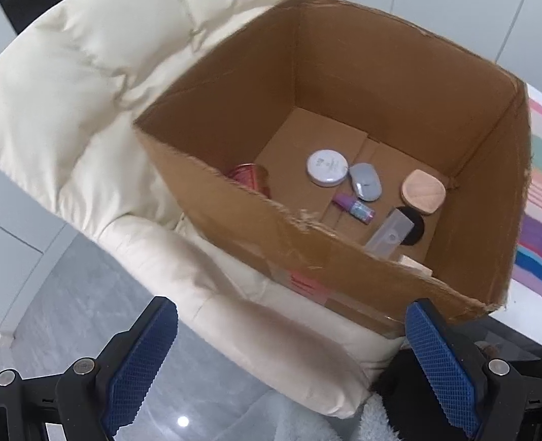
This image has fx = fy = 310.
depth to the point at (70,331) - 0.786 meters
range the point at (446,116) to the point at (149,434) - 0.960 meters
camera depth of the point at (269,124) - 0.445 meters
the point at (535,85) camera depth - 0.786 meters
